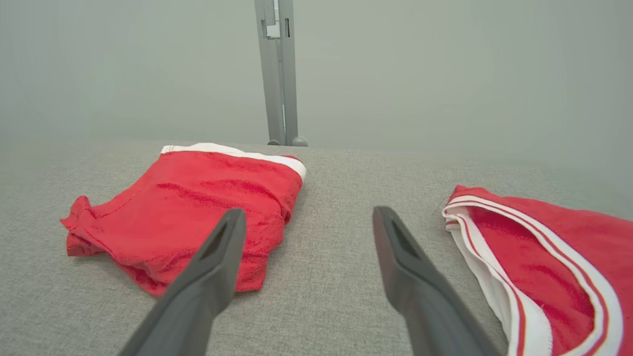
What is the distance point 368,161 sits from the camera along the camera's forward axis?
392mm

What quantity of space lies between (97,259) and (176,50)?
540 mm

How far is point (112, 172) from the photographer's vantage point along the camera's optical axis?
377mm

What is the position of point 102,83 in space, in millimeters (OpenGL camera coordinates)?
(-502, 222, -718)

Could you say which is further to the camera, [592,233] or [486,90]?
[486,90]

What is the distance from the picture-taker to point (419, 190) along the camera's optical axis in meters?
0.341

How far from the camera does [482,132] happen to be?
0.689 meters

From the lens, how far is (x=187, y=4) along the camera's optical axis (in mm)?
616

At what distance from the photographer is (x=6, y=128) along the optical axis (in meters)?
0.820

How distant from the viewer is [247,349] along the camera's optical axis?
0.193 metres

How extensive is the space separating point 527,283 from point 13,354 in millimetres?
349

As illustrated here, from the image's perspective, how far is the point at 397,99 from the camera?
0.675m

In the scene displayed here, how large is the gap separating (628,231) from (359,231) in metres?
0.207

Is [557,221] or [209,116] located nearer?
[557,221]

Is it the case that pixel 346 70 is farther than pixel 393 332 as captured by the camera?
Yes

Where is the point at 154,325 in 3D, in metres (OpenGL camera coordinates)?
(-0.034, -0.031, -0.063)

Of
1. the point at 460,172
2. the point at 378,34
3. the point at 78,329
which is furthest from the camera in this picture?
the point at 378,34

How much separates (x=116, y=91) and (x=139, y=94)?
2.33 inches

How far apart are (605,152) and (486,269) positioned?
2.208 ft

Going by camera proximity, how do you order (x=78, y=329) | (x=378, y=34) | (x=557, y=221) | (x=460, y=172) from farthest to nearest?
(x=378, y=34) → (x=460, y=172) → (x=557, y=221) → (x=78, y=329)

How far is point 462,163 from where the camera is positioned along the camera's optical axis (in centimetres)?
39.6

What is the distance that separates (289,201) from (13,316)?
0.739 feet

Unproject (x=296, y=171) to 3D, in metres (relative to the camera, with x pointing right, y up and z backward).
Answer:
(-0.020, 0.006, -0.308)
